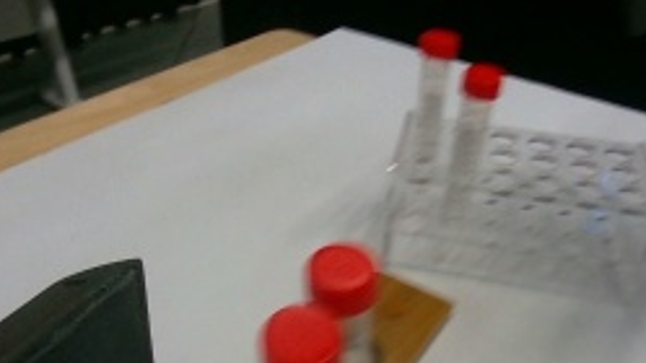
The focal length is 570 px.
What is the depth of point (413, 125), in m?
0.359
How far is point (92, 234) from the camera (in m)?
0.373
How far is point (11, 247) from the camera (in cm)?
35.8
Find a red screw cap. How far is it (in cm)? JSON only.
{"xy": [343, 270], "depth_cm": 15.8}
